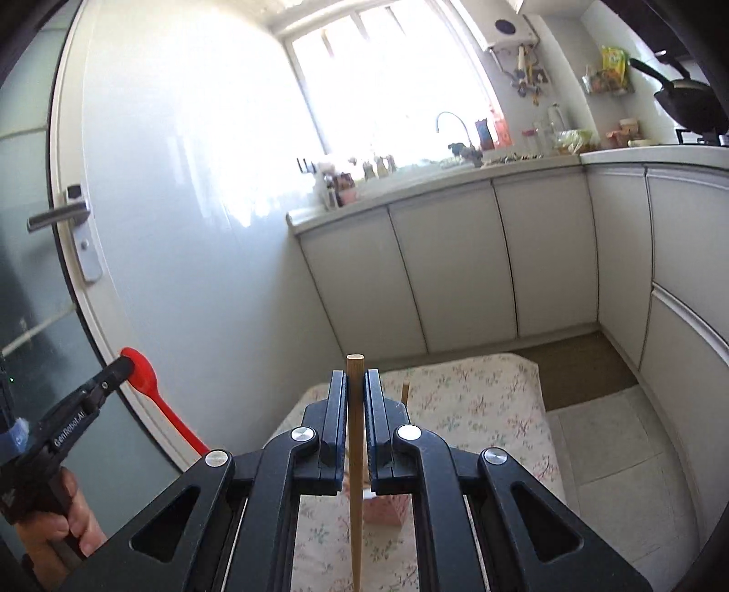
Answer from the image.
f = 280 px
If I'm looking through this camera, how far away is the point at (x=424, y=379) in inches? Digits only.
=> 26.2
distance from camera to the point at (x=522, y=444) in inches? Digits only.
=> 15.4
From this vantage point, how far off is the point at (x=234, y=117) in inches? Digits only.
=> 33.1
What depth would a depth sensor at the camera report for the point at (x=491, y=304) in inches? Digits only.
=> 40.1
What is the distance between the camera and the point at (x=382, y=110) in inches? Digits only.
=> 55.2
